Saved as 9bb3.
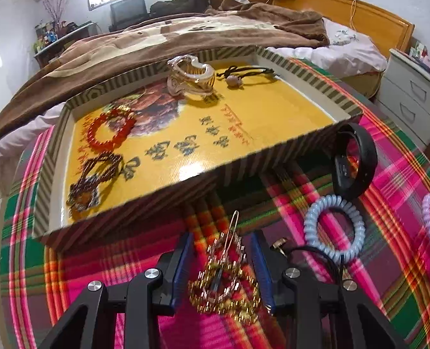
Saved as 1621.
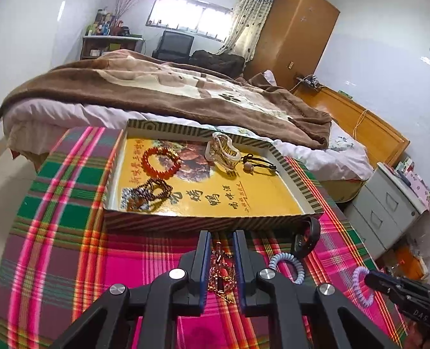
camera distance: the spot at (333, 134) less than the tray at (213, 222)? no
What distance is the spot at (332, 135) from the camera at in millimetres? 1175 mm
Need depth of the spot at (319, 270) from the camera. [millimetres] 230 mm
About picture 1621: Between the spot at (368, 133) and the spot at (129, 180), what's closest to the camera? the spot at (129, 180)
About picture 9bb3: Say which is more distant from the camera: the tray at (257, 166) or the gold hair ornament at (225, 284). the tray
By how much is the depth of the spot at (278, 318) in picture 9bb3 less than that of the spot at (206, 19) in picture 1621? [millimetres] 2032 mm
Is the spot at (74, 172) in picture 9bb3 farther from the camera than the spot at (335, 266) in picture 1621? no
